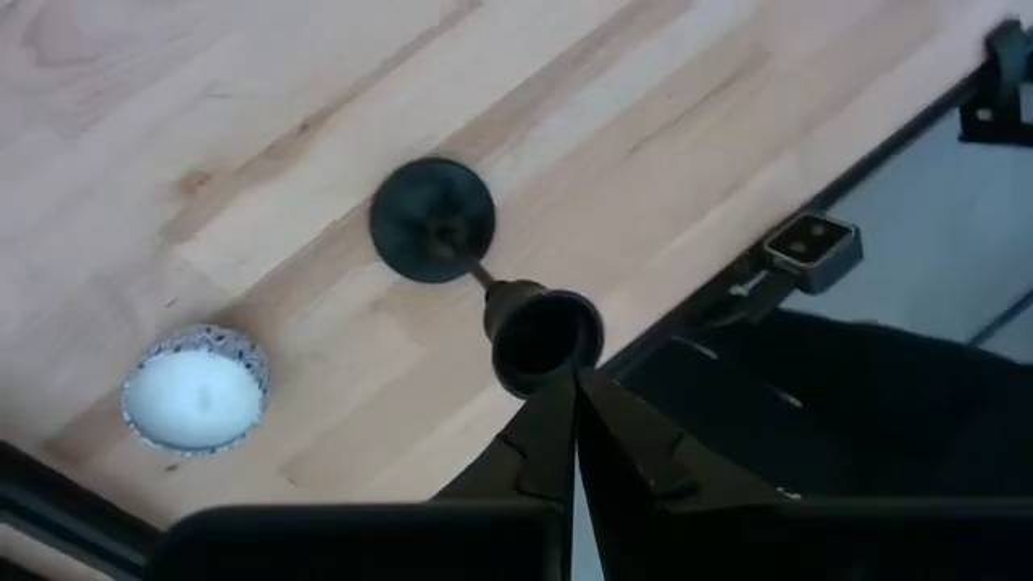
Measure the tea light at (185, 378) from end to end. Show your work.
True size ~ 6.1 cm
Edge pixels: (152, 345), (244, 437)
Size in the image = sqrt((244 - 152)**2 + (437 - 345)**2) = 130 px
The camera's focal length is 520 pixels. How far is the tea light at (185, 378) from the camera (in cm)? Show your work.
Depth = focal length * true size / size in the image = 520 * 6.1 / 130 = 24.4 cm
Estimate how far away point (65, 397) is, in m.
0.259
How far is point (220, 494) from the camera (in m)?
0.305
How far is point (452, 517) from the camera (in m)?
0.035
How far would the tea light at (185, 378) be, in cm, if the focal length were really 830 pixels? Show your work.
Depth = focal length * true size / size in the image = 830 * 6.1 / 130 = 38.9 cm
